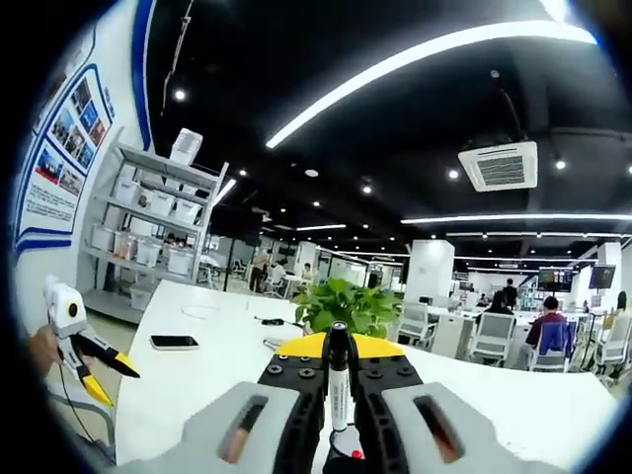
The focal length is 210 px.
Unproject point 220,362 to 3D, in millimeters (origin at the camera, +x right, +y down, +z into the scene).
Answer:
(-306, 335, 441)

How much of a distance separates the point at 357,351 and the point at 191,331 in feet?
2.583

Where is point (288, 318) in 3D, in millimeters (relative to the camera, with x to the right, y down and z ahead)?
(-268, 483, 1220)

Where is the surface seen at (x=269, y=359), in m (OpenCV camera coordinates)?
(-0.194, 0.369, 0.550)

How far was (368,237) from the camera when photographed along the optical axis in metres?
4.870

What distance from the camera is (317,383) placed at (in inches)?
2.45

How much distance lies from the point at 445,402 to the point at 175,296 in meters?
1.457

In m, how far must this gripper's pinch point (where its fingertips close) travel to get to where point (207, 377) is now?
0.454

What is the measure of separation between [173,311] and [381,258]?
4625 mm

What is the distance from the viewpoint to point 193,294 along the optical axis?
48.50 inches

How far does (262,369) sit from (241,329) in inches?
15.12

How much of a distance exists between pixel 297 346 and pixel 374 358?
36 millimetres

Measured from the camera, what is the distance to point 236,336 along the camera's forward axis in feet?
2.263

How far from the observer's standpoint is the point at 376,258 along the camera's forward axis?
4.918 metres

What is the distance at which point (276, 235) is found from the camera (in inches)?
198.32

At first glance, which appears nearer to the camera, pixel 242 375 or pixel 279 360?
pixel 279 360

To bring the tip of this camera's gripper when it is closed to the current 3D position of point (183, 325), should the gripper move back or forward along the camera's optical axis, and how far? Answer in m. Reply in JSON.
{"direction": "forward", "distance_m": 0.488}

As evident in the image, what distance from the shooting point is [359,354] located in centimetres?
8.0

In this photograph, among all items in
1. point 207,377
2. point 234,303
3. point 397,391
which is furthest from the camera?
point 234,303

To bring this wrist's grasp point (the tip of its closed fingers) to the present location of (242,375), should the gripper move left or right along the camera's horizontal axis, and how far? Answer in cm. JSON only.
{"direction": "left", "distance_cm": 23.5}

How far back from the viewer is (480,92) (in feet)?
4.101

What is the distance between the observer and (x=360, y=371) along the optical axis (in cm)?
6.7

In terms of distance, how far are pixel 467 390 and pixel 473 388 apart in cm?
2.5

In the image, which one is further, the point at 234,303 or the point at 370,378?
the point at 234,303

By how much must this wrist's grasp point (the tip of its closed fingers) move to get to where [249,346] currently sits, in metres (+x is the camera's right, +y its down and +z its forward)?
(-0.303, 0.316, 0.500)

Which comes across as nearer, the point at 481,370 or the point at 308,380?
the point at 308,380

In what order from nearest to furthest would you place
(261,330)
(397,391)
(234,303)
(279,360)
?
(397,391), (279,360), (261,330), (234,303)
